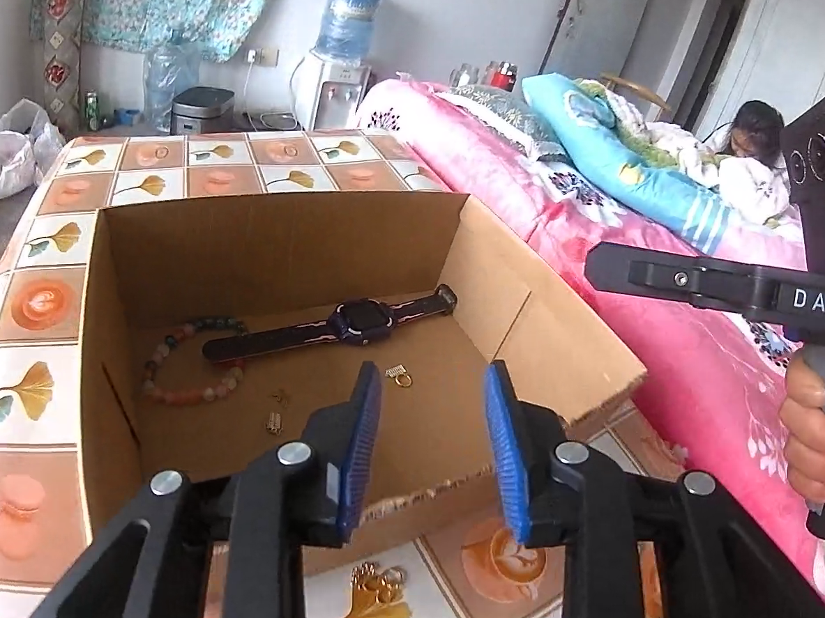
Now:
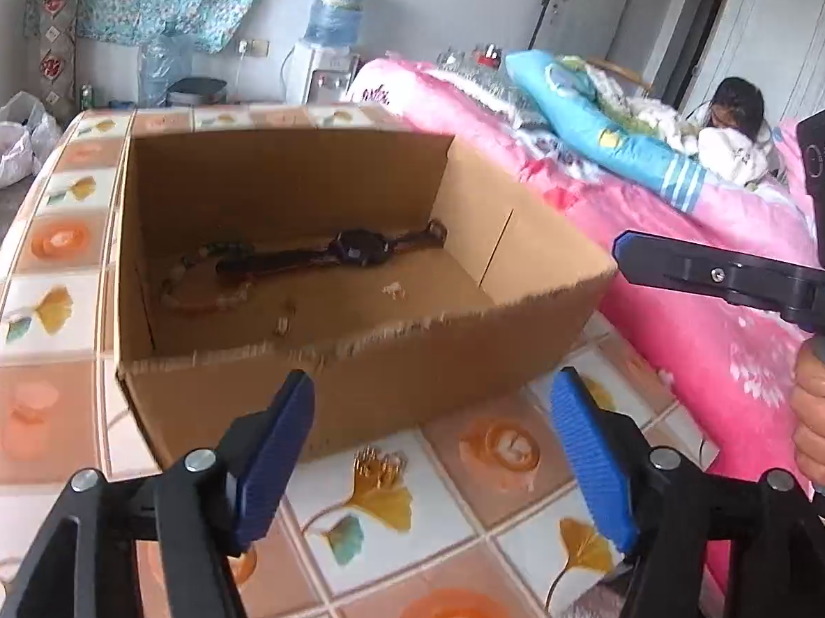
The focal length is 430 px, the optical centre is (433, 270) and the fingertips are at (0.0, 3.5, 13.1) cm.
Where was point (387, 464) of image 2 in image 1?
[386, 579]
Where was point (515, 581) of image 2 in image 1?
out of view
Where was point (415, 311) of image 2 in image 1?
[421, 406]
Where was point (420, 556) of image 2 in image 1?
out of view
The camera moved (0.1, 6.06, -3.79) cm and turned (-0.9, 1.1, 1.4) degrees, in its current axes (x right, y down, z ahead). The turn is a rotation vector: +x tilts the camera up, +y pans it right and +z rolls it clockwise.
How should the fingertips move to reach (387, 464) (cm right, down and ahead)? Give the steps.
In image 1: (386, 579)
Lens distortion: too large to triangulate
Depth by eye ~ 24.6 cm
Right of the camera ~ -2.8 cm
Down from the camera ~ 12.0 cm
Offset = (right, down, depth) - fingertips = (-2.8, 12.0, 24.6) - (0.0, 3.5, 13.1) = (-2.8, 8.5, 11.5) cm
If I closed now, would that point be between the fingertips? no
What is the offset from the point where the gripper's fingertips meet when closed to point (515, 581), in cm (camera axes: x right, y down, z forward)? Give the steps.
In image 1: out of view, so can't triangulate
Depth by eye ~ 19.9 cm
Right of the camera ~ 4.8 cm
Down from the camera ~ 18.1 cm
Offset = (right, down, depth) - fingertips = (4.8, 18.1, 19.9) - (0.0, 3.5, 13.1) = (4.8, 14.6, 6.8) cm
If I closed now, would that point be between the fingertips? no
